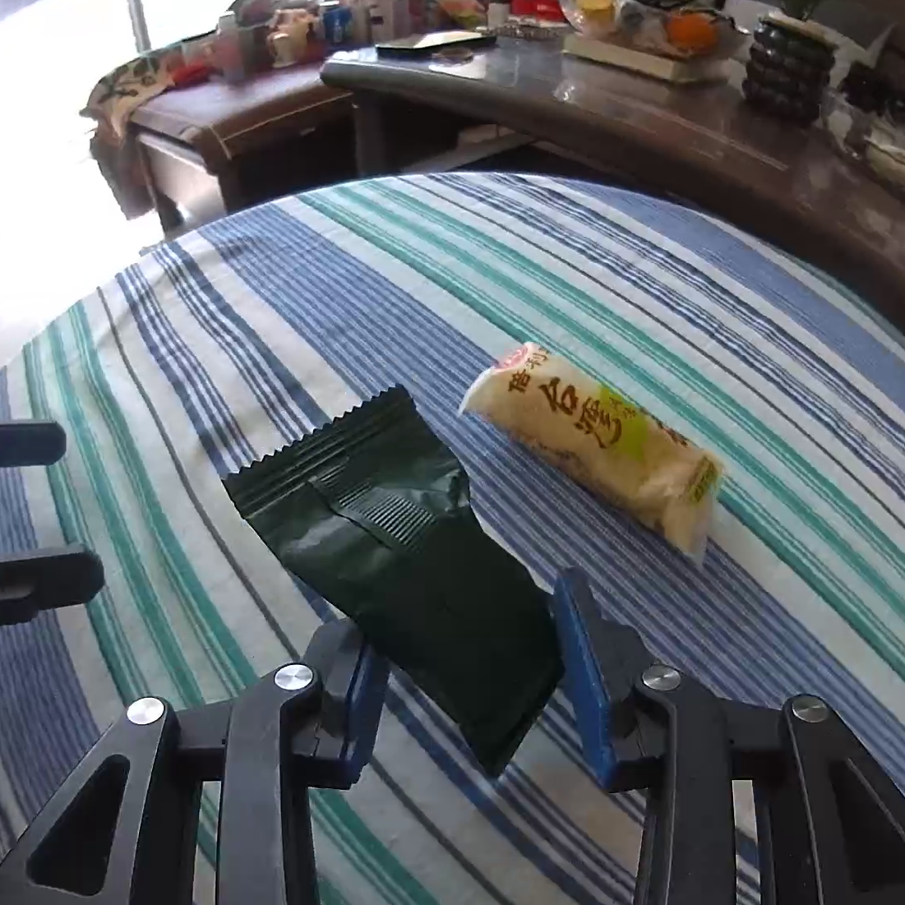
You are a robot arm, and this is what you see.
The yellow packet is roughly 3.0 centimetres across.
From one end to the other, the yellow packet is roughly 8.4 centimetres.
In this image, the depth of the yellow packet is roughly 15.6 centimetres.
